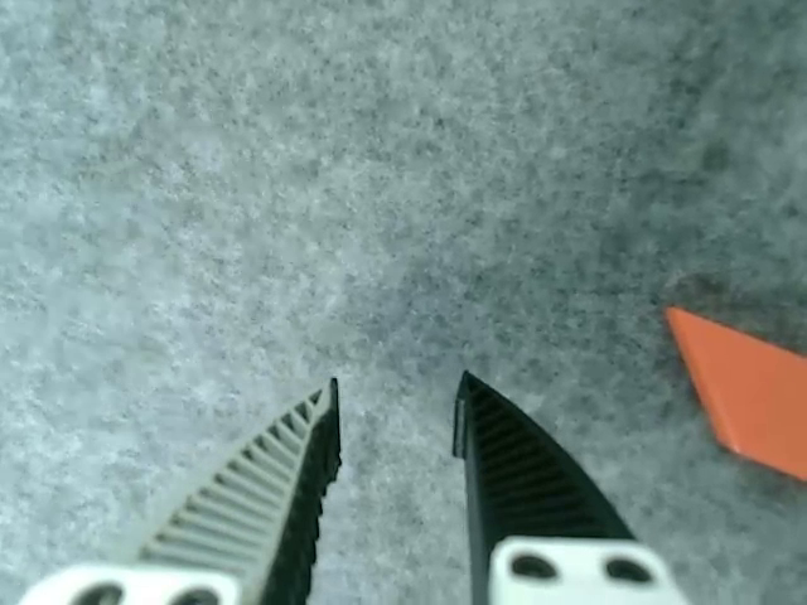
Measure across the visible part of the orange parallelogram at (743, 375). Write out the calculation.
True size: about 2.5 cm
Endpoints: (718, 440), (759, 338)
Size in the image = sqrt((759 - 718)^2 + (440 - 338)^2) = 110 px
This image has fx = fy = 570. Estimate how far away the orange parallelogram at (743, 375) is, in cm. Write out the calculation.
Distance from the camera = focal length * true size / size in the image = 570 * 2.5 / 110 = 13.0 cm
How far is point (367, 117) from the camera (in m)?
0.14
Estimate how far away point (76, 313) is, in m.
0.15
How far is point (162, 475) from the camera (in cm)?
15.9
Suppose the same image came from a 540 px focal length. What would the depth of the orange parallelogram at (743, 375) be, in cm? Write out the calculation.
Distance from the camera = focal length * true size / size in the image = 540 * 2.5 / 110 = 12.3 cm
